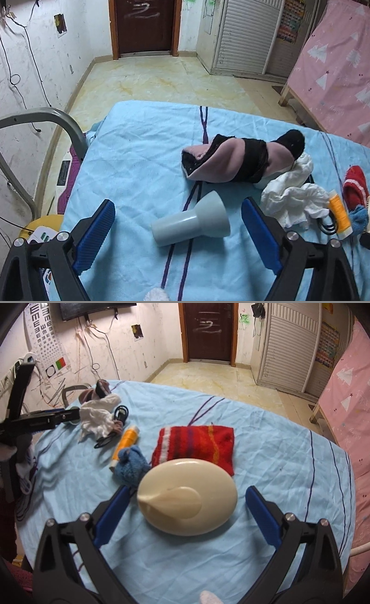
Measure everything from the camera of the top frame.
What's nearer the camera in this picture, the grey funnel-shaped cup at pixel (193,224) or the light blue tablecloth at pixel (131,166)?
grey funnel-shaped cup
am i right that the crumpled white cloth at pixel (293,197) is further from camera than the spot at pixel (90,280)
Yes.
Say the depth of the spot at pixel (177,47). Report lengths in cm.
209.0
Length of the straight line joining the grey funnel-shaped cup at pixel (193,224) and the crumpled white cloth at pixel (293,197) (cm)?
8.2
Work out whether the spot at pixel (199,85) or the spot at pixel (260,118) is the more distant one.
spot at pixel (199,85)
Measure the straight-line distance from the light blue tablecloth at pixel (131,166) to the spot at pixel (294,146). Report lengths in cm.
13.7
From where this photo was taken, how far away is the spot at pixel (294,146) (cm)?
11.5
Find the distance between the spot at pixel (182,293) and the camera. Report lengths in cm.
8.6
